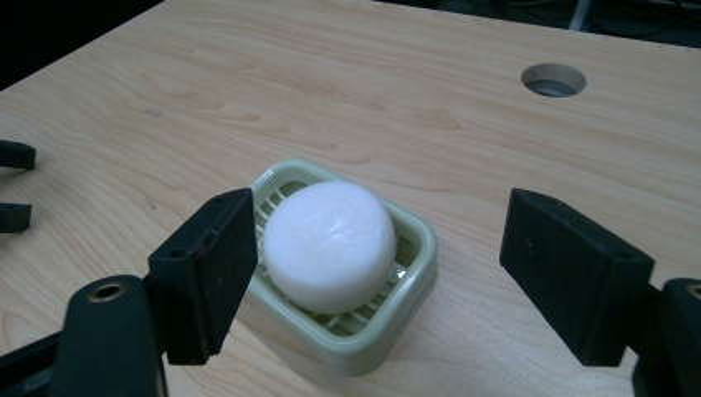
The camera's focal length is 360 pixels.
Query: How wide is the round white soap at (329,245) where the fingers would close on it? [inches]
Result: 2.5 in
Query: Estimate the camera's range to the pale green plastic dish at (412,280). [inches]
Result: 6.8 in
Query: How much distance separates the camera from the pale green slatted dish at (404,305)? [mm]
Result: 170 mm
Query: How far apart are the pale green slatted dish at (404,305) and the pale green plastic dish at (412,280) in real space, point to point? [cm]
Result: 1.2 cm
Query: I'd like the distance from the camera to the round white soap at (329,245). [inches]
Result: 6.6 in
